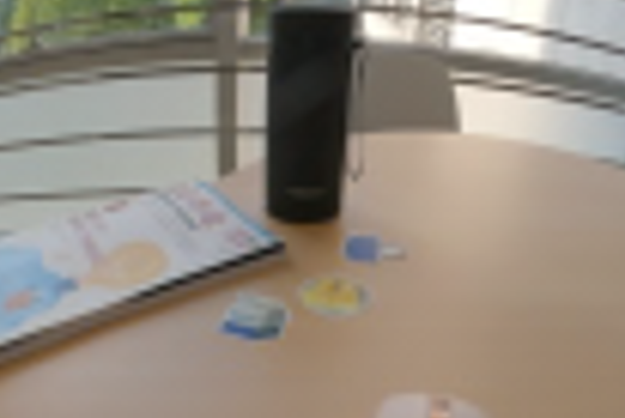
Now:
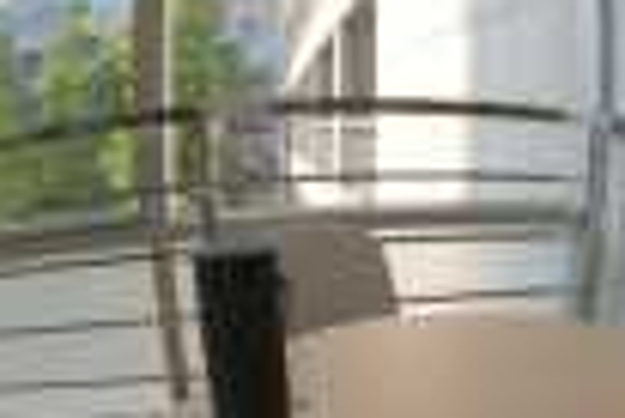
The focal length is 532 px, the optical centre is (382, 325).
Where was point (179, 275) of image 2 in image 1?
[241, 88]
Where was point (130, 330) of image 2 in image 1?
[186, 139]
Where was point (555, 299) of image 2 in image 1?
[615, 175]
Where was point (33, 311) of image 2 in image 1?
[87, 120]
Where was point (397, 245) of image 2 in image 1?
[467, 87]
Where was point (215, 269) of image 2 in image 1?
[293, 21]
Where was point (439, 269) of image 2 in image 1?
[507, 116]
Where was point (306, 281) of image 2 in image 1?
[370, 100]
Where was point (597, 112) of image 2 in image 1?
out of view
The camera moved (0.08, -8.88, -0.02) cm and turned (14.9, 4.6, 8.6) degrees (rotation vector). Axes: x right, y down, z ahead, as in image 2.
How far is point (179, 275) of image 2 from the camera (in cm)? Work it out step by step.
Same point in image 1: (241, 88)
Lens distortion: too large to triangulate
Estimated depth ≈ 161.3 cm
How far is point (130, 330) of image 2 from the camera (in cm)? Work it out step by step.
Same point in image 1: (186, 139)
Lens distortion: too large to triangulate
Estimated depth ≈ 163.2 cm
